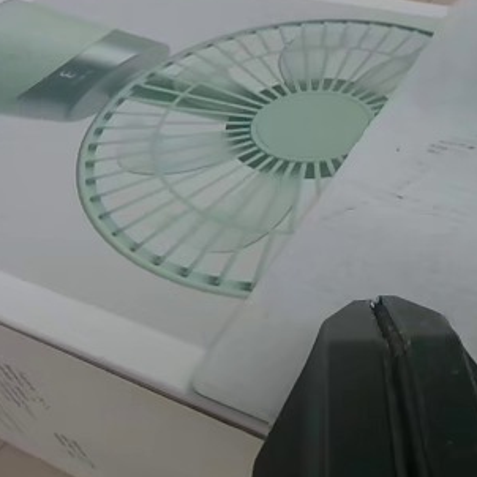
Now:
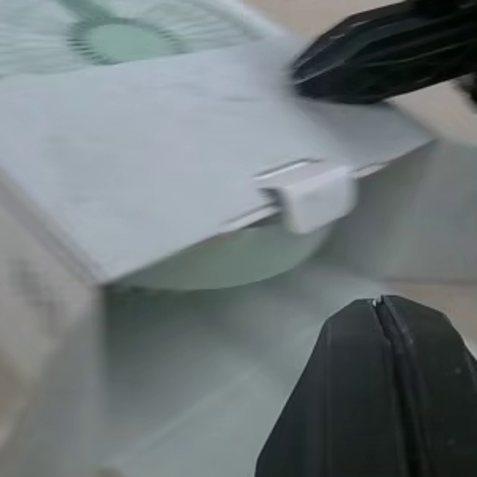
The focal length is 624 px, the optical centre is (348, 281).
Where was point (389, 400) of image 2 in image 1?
on the gripper
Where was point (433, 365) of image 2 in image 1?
on the gripper
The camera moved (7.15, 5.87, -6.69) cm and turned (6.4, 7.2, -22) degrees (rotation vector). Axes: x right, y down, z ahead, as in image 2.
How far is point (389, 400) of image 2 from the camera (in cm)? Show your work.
In image 1: it moves with the camera, so can't triangulate
Depth ≈ 6.7 cm
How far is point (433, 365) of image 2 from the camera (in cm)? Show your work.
In image 1: it moves with the camera, so can't triangulate
Depth ≈ 7.1 cm
